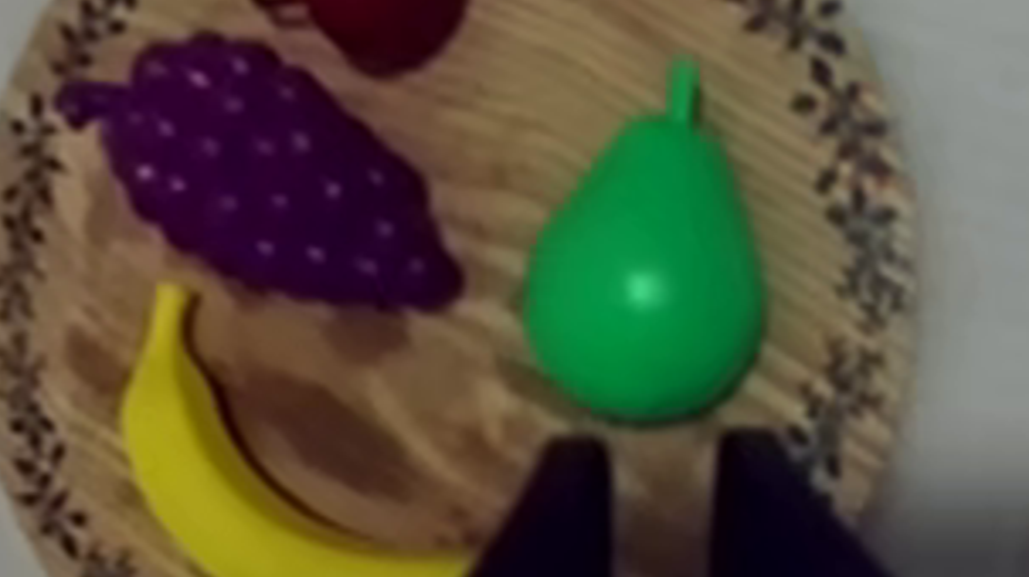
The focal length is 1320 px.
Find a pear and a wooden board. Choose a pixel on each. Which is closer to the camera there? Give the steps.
Pear: at (640, 303), depth ~ 33.5 cm
Wooden board: at (395, 408), depth ~ 40.7 cm
Compare the depths: 33.5 < 40.7
Answer: pear
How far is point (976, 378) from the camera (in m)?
0.376
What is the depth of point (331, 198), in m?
0.375
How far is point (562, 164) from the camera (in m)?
0.406
